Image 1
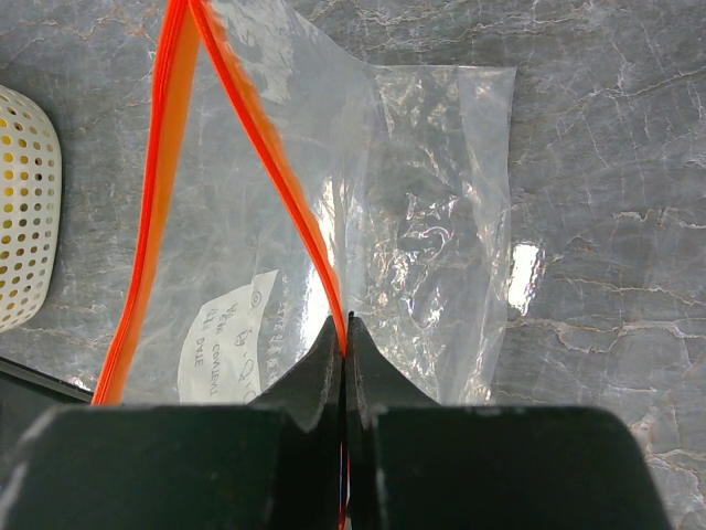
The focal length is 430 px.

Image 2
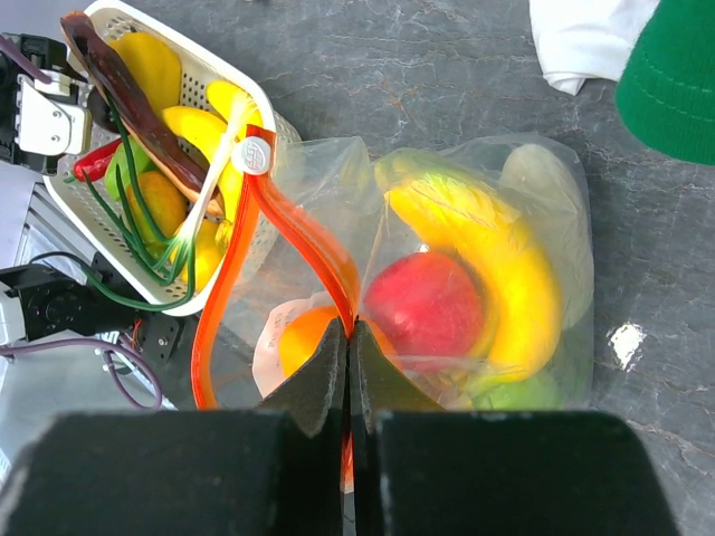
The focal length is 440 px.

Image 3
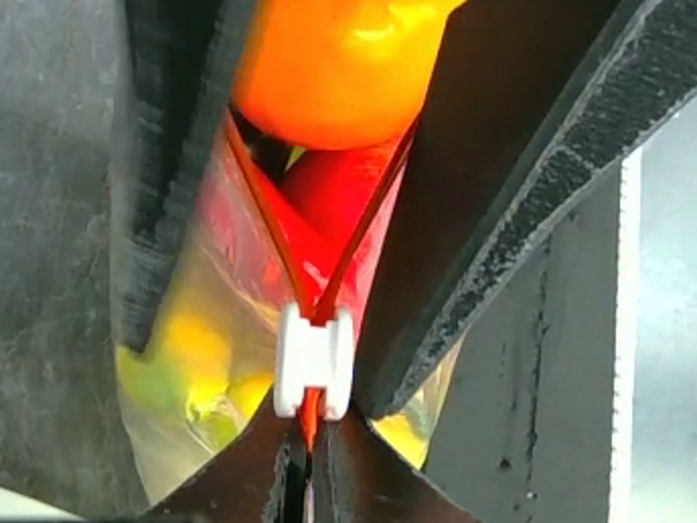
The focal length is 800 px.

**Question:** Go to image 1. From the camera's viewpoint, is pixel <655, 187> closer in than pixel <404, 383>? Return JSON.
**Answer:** {"result": false}

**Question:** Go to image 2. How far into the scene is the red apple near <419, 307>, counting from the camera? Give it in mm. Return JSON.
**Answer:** {"result_mm": 256}

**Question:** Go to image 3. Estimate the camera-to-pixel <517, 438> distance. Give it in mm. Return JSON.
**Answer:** {"result_mm": 420}

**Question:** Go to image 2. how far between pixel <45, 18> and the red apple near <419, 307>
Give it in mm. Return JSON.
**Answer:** {"result_mm": 701}

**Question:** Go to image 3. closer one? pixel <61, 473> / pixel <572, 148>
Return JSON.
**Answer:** {"result": "pixel <572, 148>"}

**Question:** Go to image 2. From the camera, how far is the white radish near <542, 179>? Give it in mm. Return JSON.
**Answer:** {"result_mm": 294}

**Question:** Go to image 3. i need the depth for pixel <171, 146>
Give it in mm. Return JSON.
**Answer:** {"result_mm": 87}

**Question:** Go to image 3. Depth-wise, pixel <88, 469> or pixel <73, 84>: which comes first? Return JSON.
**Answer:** {"result": "pixel <88, 469>"}

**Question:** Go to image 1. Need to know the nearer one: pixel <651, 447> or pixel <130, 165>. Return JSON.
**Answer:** {"result": "pixel <651, 447>"}

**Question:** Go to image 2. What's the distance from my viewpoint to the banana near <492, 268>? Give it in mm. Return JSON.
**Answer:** {"result_mm": 242}

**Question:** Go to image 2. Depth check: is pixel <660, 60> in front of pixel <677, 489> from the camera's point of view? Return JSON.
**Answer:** {"result": true}

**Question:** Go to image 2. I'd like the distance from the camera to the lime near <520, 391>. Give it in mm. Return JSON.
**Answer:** {"result_mm": 269}

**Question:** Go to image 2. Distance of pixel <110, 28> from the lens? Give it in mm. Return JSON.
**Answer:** {"result_mm": 491}

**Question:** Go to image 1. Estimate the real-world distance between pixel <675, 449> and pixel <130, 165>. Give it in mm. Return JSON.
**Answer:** {"result_mm": 406}

